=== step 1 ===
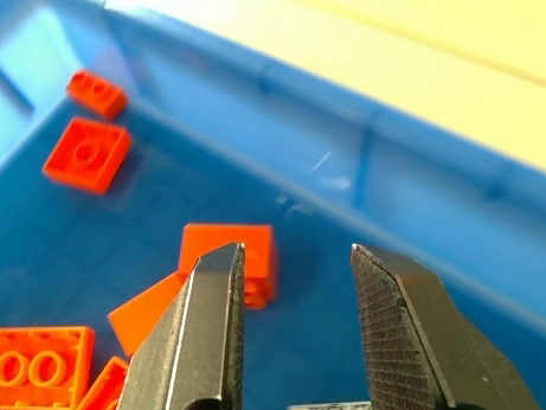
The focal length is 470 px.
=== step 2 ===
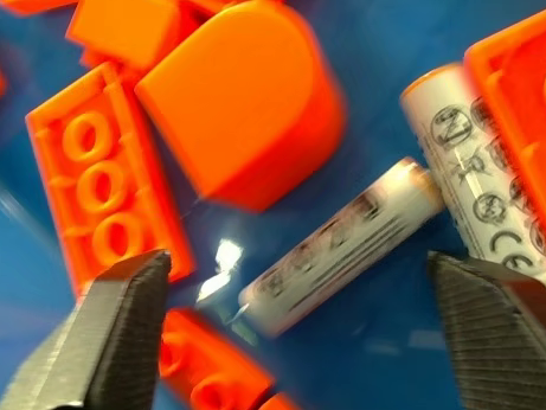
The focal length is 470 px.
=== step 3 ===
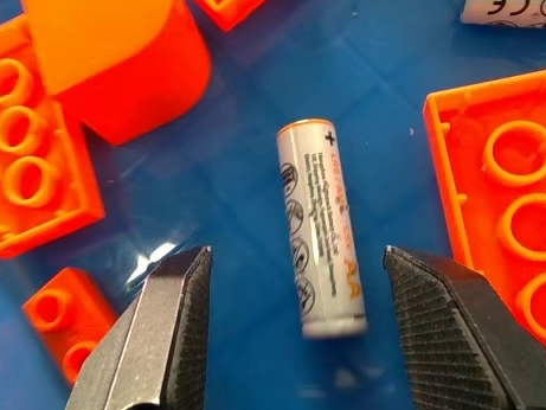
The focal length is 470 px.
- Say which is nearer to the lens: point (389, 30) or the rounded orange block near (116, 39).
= rounded orange block near (116, 39)
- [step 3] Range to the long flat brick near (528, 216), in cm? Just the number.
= 10.3
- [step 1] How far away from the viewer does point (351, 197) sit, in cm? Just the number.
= 17.3
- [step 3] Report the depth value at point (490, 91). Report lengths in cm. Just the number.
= 10.6
